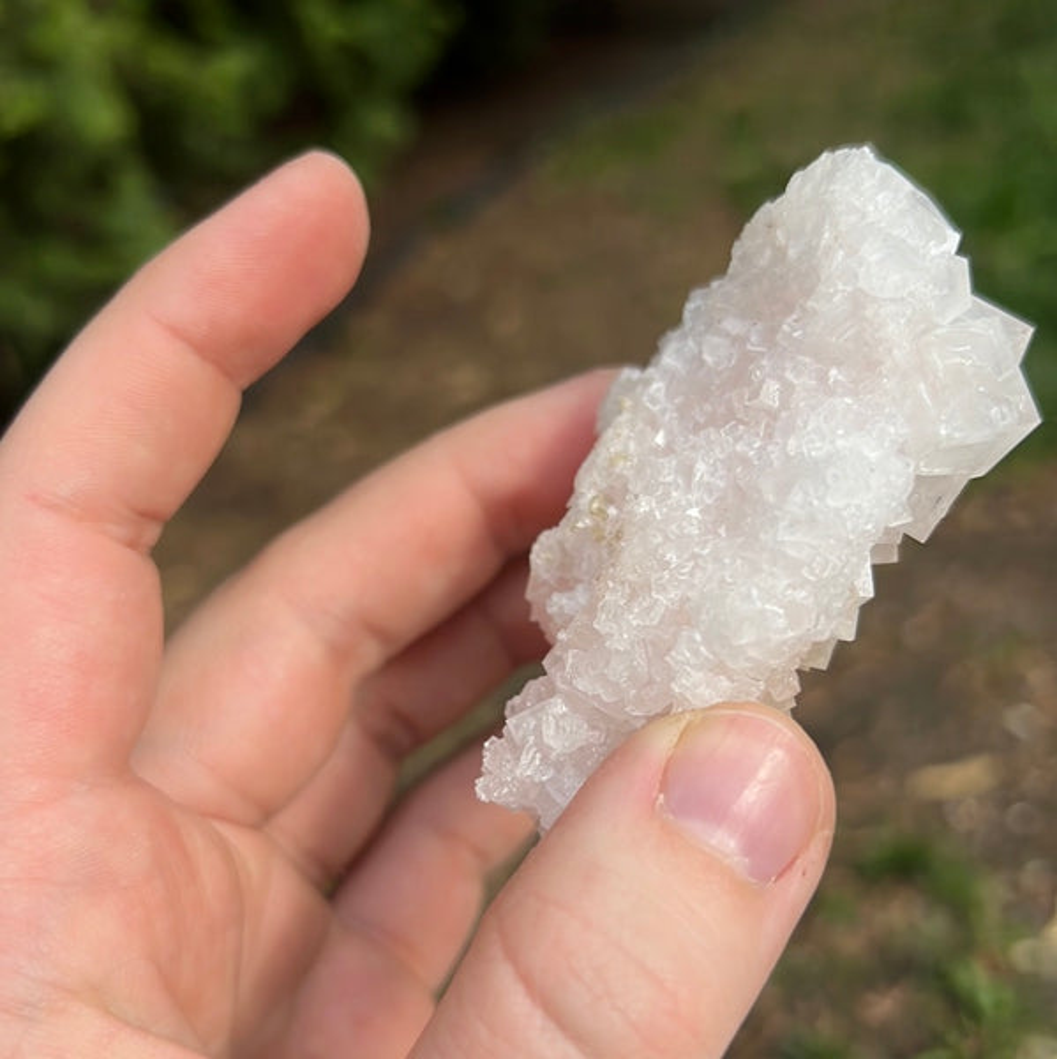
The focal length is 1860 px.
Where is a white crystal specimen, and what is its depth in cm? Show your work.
Position in the image: (763, 470)
Edge pixels: (514, 803), (948, 226)
Size in pixels = √((948 − 514)² + (803 − 226)²) = 722 px
Real size ≈ 6.6 cm
Distance from the camera = focal length × real size / size in pixels = 1860 × 6.6 / 722 = 17.0 cm
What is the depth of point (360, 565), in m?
0.22
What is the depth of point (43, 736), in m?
0.17
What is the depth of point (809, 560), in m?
0.16
